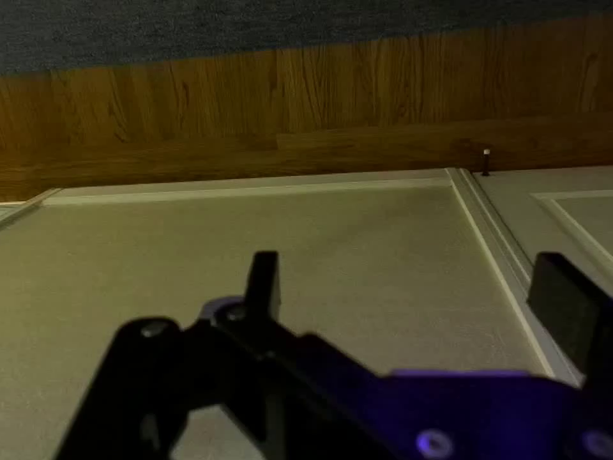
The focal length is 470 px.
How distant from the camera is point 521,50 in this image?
4.047ft

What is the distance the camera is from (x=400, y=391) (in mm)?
79

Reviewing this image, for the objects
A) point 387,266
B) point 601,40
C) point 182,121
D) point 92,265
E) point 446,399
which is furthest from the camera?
point 182,121

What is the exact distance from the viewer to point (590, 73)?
1.24 metres

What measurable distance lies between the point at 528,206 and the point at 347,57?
62.1cm

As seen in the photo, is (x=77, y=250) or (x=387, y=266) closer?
(x=387, y=266)

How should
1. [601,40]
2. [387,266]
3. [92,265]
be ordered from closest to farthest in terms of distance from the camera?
[387,266], [92,265], [601,40]

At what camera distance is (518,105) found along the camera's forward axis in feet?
4.24

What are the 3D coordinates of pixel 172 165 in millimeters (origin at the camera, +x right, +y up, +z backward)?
(-421, 204, -1490)

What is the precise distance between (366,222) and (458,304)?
0.39 metres

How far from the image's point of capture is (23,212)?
55.93 inches

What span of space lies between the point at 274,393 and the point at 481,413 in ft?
0.13

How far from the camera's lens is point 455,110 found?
1.32 m

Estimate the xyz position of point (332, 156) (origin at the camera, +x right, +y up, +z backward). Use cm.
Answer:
(7.9, 22.1, -141.6)

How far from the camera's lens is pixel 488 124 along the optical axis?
4.336 feet

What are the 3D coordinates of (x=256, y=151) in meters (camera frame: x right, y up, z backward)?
(-0.153, 0.241, -1.437)

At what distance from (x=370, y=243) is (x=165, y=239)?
49.4 cm

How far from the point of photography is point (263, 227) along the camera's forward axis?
1145 millimetres

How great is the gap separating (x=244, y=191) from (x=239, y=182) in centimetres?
6.5

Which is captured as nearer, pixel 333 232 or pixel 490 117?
pixel 333 232

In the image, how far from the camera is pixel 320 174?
144.6 centimetres

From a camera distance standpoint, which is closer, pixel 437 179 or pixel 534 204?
pixel 534 204

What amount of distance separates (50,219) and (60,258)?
0.32 m
